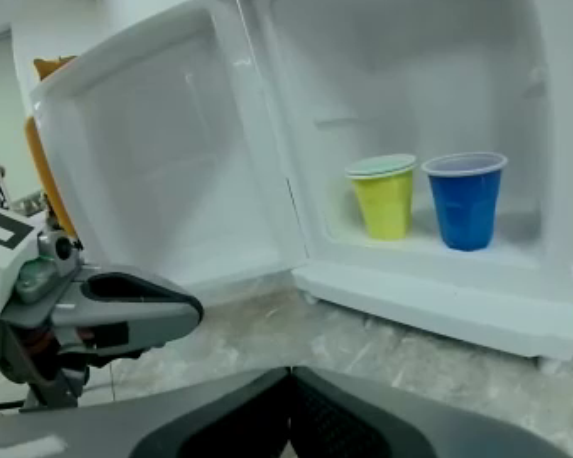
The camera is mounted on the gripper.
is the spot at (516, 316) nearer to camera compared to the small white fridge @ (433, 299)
yes
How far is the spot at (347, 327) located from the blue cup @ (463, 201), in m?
0.178
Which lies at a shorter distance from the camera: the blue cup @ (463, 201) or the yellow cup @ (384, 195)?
blue cup
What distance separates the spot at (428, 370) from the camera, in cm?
18.8
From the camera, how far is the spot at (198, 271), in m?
0.358
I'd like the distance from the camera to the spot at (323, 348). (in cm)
25.2
